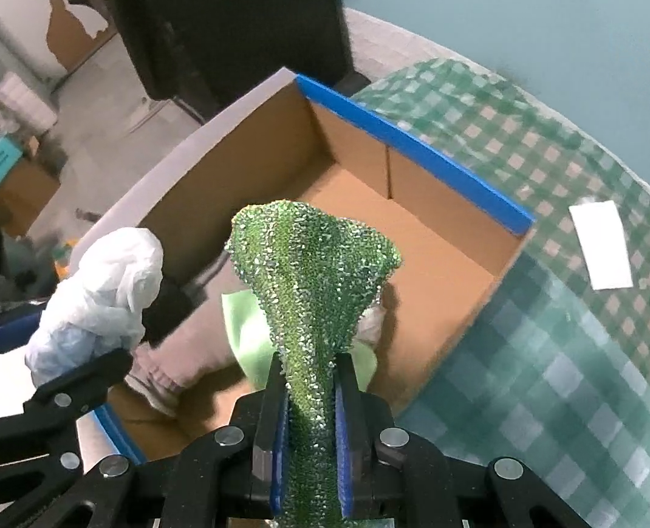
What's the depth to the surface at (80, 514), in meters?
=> Approx. 0.047m.
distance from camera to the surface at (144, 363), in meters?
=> Approx. 0.274m.
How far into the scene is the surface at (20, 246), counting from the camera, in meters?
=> Approx. 1.275m.
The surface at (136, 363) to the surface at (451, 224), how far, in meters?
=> Approx. 0.285m.
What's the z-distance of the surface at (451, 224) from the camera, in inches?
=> Approx. 11.6in.
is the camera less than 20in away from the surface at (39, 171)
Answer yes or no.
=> No.
